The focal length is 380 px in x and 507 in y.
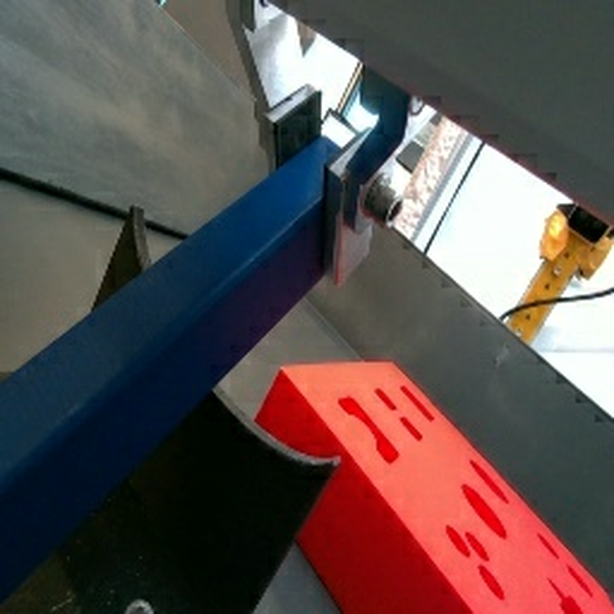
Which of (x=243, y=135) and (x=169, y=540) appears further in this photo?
(x=243, y=135)

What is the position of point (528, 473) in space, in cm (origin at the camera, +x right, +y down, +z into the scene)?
(28.0, 15.3, 45.4)

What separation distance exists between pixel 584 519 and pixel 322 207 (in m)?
0.49

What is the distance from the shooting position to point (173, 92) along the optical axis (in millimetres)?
437

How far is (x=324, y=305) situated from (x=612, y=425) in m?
0.37

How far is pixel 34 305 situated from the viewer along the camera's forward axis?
0.20 metres

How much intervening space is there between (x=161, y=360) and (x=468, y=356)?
0.48 meters

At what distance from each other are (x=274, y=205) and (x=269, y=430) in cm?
11.9

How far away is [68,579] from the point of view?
11.7 centimetres

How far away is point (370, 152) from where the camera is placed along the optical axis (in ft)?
0.37

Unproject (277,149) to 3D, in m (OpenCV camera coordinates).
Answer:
(-0.008, -0.043, 0.135)

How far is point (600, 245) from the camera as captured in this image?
0.49 metres

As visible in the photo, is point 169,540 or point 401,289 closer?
point 169,540

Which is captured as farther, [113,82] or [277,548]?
[113,82]

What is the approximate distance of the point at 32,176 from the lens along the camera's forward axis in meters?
0.28

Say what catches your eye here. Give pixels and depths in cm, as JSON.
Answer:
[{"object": "board", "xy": [444, 492], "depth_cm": 23.5}, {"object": "bar", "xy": [169, 312], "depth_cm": 10.2}]

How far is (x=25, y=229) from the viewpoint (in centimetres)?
24.6

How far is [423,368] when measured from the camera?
515 millimetres
